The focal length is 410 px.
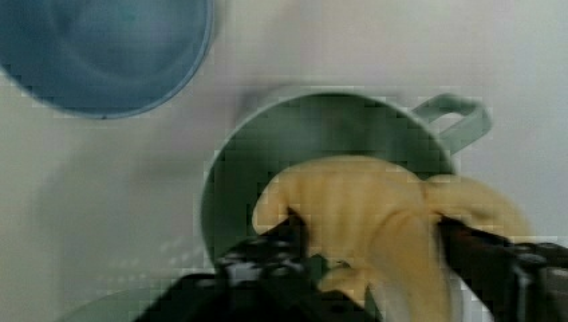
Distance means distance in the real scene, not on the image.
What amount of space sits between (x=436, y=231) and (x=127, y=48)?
0.22 m

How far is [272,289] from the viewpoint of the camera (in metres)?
0.10

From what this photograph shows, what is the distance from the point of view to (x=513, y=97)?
0.26 metres

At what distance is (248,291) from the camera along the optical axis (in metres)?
0.11

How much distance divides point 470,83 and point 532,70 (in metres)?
0.04

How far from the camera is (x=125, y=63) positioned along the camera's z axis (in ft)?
0.89

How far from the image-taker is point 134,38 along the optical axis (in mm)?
273

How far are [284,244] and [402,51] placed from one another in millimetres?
186

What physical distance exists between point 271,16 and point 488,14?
0.467 ft

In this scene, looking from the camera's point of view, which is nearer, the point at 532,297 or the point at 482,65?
the point at 532,297

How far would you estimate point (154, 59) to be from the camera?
0.886 feet

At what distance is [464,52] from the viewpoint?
268 mm

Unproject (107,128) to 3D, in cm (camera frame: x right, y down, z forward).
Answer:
(-12.0, -1.9, 27.2)

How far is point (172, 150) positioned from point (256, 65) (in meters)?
0.08

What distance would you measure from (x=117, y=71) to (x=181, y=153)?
0.07m

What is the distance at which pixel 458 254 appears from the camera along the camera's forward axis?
15.4cm

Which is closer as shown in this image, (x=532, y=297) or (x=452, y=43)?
(x=532, y=297)

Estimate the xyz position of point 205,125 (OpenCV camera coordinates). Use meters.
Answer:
(-0.056, -0.020, 0.271)

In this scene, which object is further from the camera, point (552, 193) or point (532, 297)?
point (552, 193)

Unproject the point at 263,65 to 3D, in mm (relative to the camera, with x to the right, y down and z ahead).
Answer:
(-18, -61, 275)

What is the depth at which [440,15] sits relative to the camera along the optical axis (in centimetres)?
27.3
